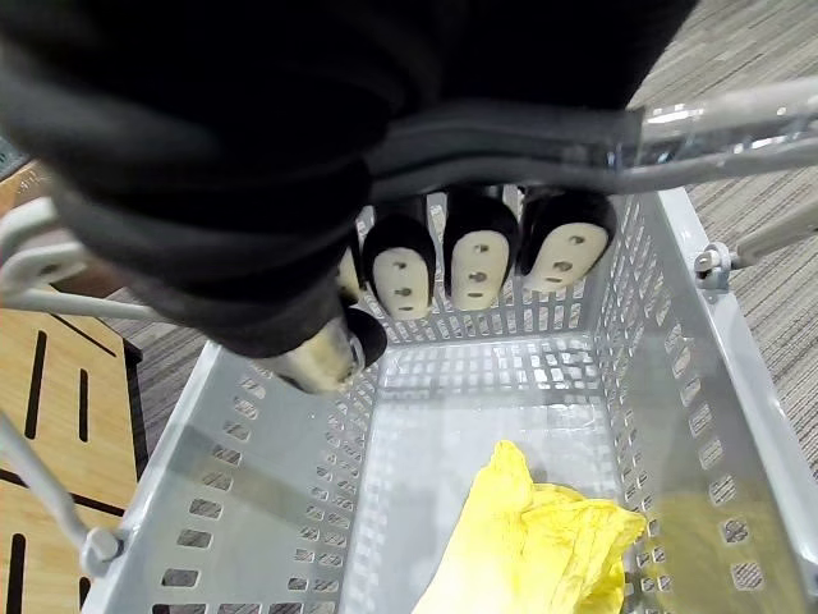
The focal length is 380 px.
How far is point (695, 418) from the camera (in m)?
0.15
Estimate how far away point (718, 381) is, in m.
0.13
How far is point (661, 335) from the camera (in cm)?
17.4
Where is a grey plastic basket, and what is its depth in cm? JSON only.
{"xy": [285, 502], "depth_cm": 24.1}
